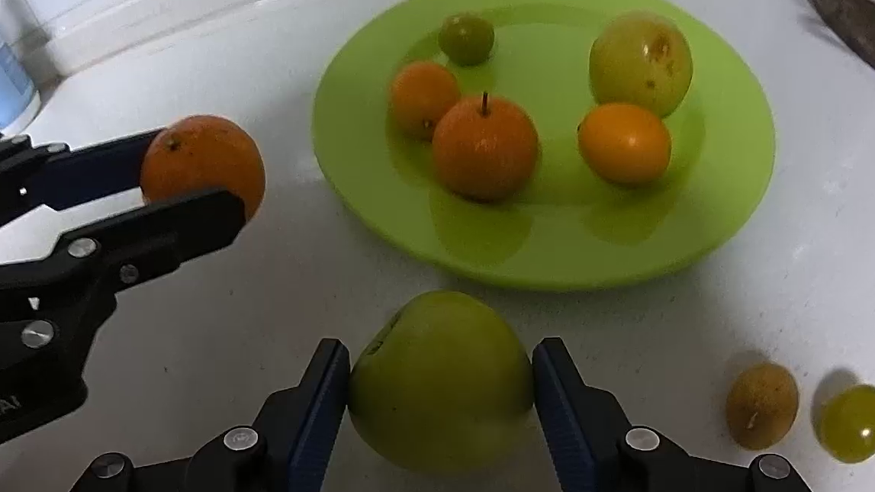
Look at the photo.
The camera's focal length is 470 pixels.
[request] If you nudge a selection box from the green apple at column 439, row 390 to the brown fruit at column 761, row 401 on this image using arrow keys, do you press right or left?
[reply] right
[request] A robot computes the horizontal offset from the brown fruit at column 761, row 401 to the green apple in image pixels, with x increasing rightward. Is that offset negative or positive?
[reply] negative
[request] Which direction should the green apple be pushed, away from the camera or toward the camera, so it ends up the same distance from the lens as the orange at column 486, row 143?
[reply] away from the camera
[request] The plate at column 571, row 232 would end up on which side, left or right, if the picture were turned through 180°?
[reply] left
